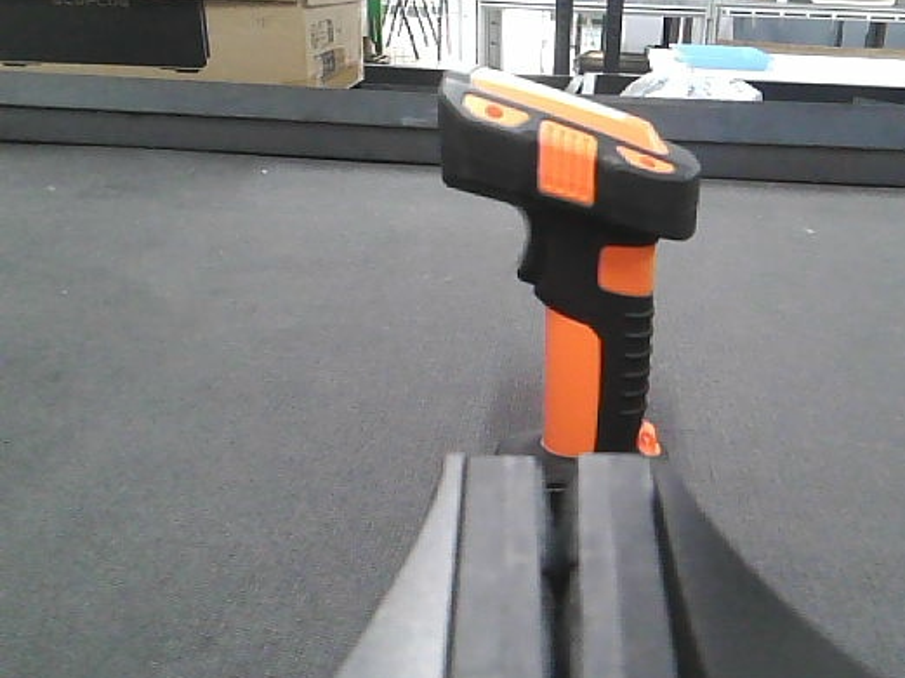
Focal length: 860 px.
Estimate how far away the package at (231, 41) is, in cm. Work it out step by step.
Actual span ≈ 36.2 cm
Edges: (53, 36), (360, 46)
Apparent span = √((360 - 53)² + (46 - 36)²) = 307 px
Depth = focal length × actual span / apparent span = 860 × 36.2 / 307 = 101.4 cm
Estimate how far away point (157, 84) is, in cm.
94.3
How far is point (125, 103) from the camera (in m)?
0.953
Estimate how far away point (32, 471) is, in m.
0.397
